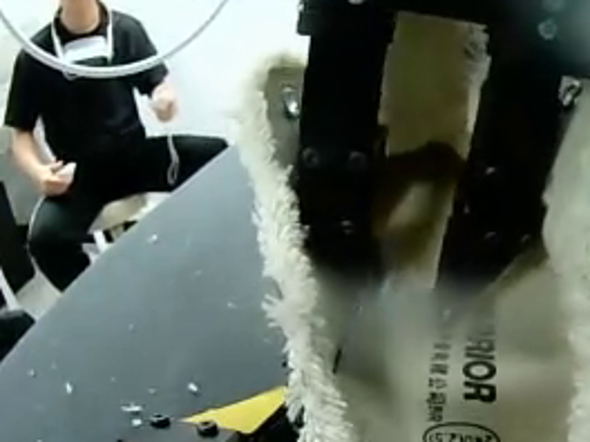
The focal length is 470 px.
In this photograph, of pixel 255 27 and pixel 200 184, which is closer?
pixel 200 184

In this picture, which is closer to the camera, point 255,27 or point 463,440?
point 463,440

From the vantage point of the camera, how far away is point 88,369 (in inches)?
7.04

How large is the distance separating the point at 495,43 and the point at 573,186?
3.9cm

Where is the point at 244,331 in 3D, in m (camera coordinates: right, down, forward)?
(-0.021, 0.042, 0.182)

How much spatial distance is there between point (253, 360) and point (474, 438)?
9.3 cm

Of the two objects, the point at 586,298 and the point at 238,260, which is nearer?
the point at 586,298

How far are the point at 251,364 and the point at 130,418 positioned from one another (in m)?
0.050

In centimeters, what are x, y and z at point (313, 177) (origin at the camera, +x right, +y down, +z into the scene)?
(0.5, -1.1, 12.3)

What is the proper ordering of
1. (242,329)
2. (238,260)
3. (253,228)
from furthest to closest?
(253,228) → (238,260) → (242,329)

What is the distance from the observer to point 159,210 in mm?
322

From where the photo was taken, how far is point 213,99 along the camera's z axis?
1.786m

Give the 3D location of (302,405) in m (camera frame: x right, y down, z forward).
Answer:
(0.000, 0.036, 0.091)

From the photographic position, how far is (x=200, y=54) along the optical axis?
67.99 inches

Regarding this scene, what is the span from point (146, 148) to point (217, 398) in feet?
4.544

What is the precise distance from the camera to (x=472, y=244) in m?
0.122

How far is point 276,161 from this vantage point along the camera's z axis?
12.6 cm

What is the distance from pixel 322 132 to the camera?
118 millimetres

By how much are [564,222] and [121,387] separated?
16.1cm

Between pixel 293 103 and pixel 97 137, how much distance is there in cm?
131.4

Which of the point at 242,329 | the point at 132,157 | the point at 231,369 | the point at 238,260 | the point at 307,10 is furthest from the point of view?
the point at 132,157

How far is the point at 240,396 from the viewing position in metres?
0.151

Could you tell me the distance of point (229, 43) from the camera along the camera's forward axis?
5.502 ft
